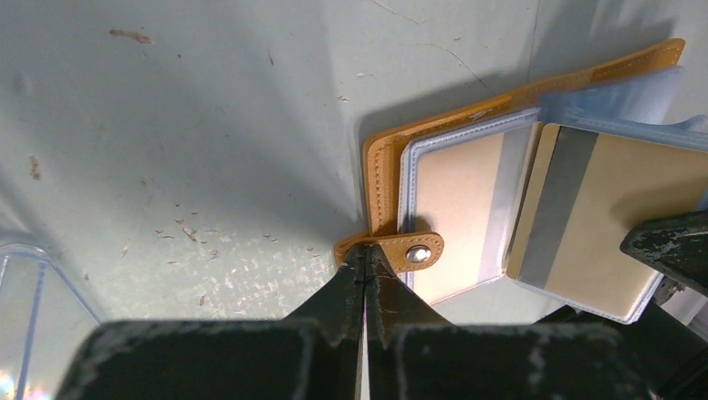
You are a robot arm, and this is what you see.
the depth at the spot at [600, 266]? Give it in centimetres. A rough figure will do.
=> It's 16 centimetres away.
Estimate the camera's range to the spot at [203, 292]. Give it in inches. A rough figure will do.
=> Approximately 5 inches.
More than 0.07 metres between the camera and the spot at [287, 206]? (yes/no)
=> Yes
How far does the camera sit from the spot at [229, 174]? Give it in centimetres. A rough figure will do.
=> Around 11 centimetres.
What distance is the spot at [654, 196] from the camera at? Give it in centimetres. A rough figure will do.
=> 14 centimetres, roughly.
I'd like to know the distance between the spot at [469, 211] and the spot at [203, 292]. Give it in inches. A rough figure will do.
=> Close to 4 inches.
